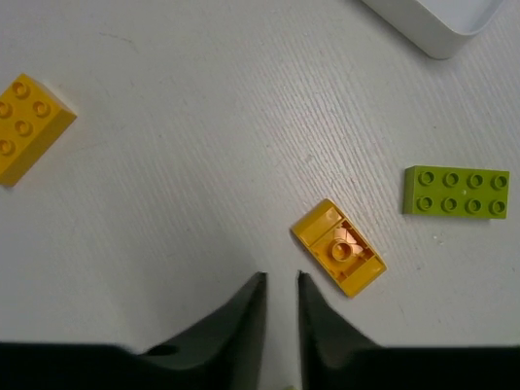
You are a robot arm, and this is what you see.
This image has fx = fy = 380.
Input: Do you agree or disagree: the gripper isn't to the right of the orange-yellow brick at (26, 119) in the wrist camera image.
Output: disagree
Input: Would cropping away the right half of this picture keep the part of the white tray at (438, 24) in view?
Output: no
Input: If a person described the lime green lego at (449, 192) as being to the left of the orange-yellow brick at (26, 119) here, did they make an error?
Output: yes
